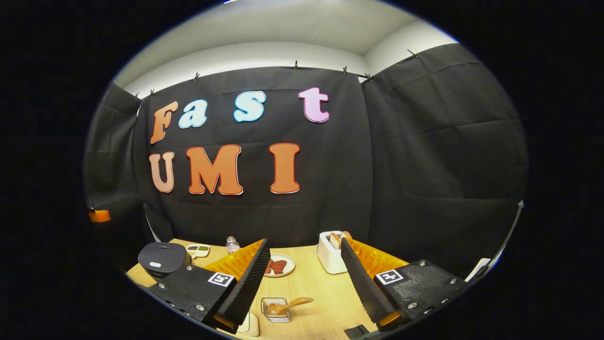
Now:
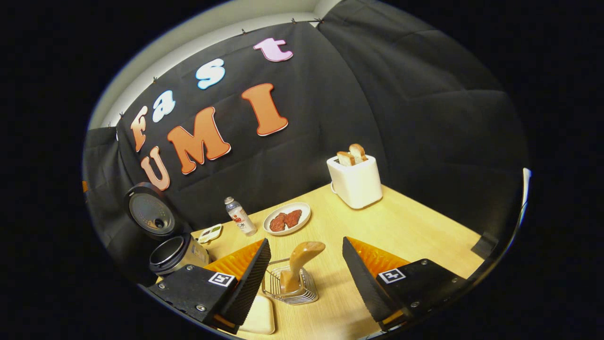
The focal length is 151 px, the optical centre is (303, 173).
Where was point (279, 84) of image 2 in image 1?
[305, 148]
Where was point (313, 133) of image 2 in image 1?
[316, 201]
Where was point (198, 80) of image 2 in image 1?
[235, 108]
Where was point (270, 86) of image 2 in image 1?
[297, 148]
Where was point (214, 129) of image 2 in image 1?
[234, 169]
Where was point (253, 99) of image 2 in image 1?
[278, 156]
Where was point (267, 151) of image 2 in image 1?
[273, 207]
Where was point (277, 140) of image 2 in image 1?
[285, 200]
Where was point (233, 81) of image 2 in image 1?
[267, 128]
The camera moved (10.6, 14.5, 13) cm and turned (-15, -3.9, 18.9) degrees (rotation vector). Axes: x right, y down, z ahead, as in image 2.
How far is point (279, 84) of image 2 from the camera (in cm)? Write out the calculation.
Match in image 1: (305, 148)
Lens distortion: too large to triangulate
Depth ~ 64.7 cm
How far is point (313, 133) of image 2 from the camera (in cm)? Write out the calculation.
Match in image 1: (316, 201)
Lens distortion: too large to triangulate
Depth ~ 74.2 cm
